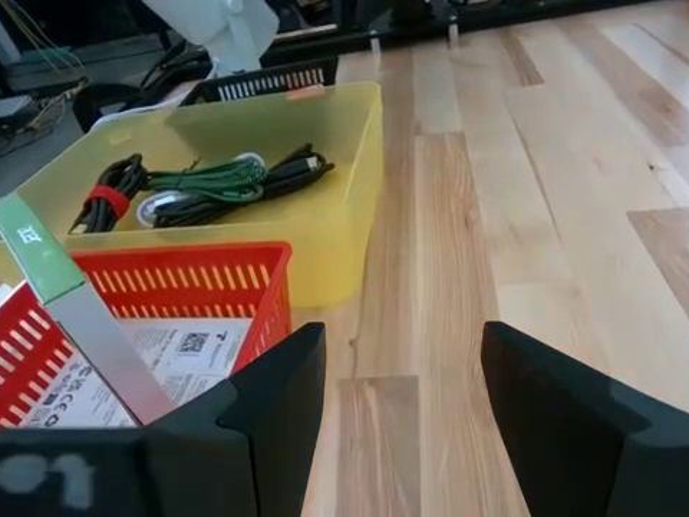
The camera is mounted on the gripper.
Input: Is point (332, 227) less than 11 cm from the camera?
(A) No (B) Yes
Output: (A) No
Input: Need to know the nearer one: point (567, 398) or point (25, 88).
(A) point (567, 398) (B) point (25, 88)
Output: (A) point (567, 398)
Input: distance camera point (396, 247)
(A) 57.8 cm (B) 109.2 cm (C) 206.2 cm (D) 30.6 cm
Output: (D) 30.6 cm
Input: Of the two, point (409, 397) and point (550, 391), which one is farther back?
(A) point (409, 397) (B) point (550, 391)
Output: (A) point (409, 397)
